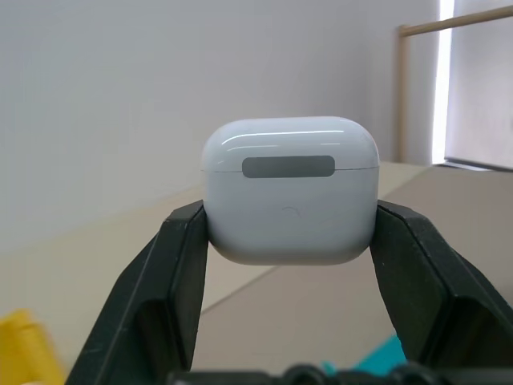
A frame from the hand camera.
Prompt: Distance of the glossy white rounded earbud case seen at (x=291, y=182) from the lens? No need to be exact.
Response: 0.08 m.

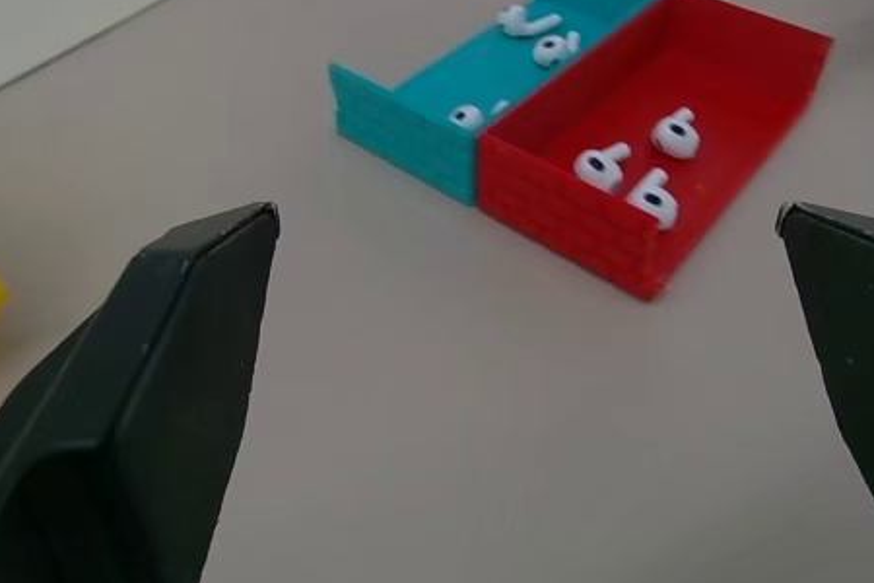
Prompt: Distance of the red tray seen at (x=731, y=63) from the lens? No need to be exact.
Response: 0.34 m.

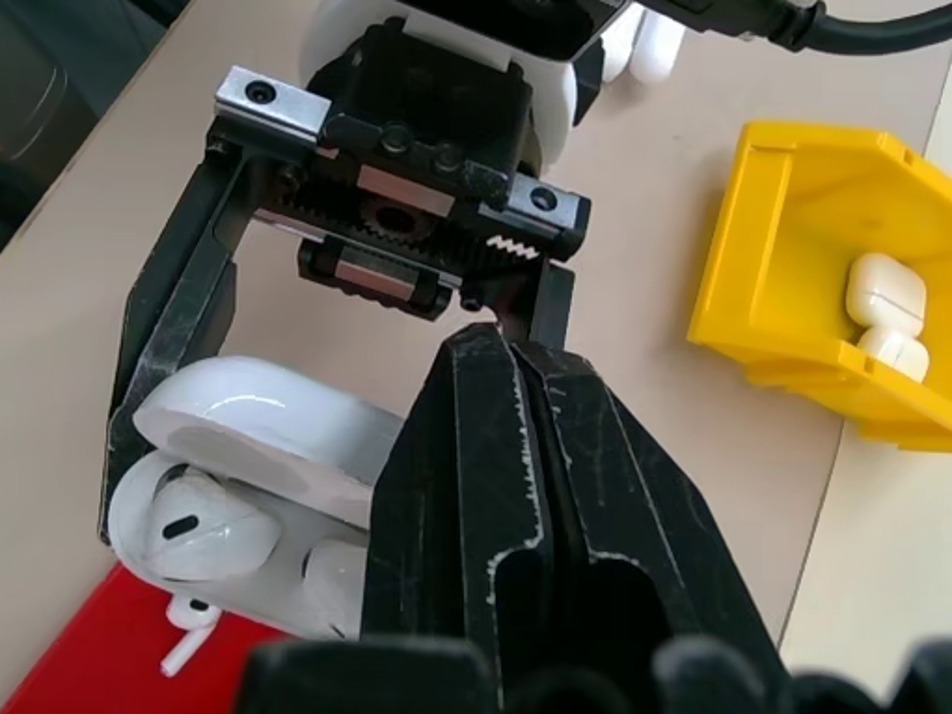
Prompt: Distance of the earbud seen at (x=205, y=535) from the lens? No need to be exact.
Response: 0.10 m.

